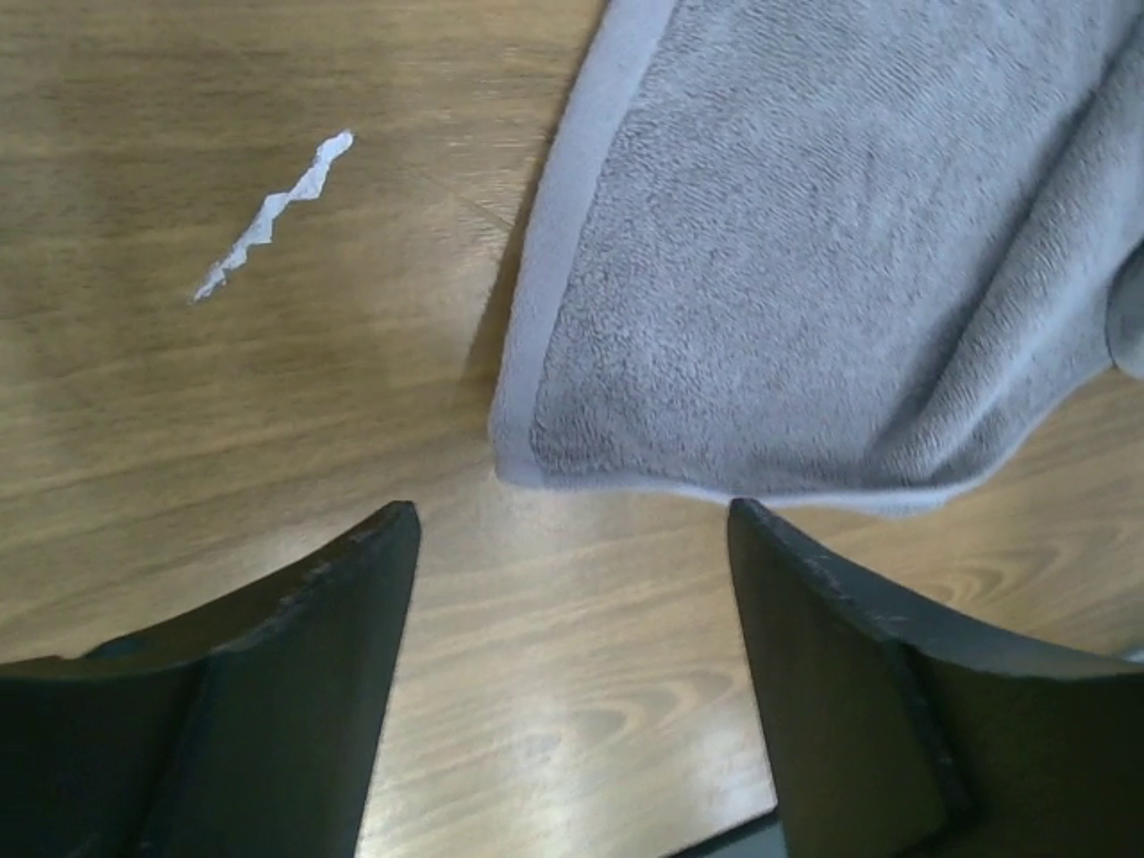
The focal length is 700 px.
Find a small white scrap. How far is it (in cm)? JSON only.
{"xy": [279, 210], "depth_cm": 14.7}
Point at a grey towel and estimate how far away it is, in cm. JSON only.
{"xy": [805, 269], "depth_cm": 20.5}
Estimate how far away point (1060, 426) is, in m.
0.277
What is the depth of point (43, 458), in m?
0.141
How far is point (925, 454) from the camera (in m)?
0.224
